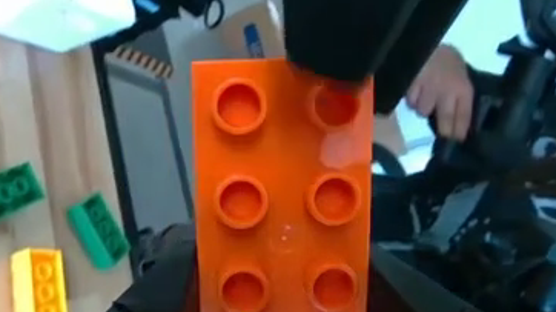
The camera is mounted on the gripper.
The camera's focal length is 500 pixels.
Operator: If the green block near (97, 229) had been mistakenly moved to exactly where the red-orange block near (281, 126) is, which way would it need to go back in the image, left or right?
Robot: Left
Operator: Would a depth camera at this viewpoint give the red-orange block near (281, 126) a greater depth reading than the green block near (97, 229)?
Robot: No
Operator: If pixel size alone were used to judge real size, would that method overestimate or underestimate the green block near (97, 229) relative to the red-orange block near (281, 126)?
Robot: Underestimate
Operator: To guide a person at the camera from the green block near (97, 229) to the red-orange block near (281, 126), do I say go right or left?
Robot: Right
